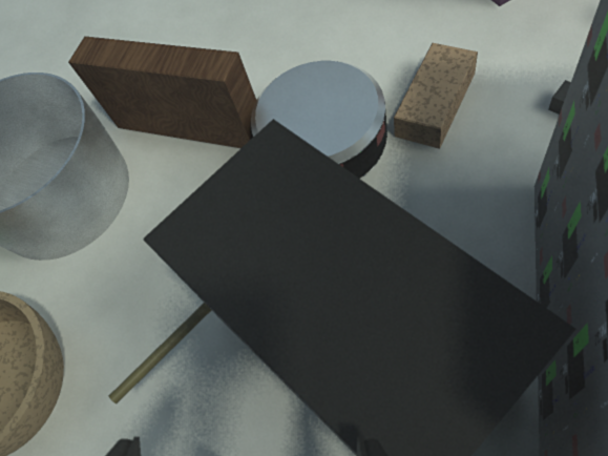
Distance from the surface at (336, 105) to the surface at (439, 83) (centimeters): 6.8 centimetres
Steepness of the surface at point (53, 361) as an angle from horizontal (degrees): 80 deg
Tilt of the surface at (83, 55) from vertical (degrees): 90 deg
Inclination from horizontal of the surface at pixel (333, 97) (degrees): 0 deg
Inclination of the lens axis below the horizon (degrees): 60 deg
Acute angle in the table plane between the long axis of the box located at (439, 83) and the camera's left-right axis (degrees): 63 deg
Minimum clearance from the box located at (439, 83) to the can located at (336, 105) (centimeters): 0.5 centimetres
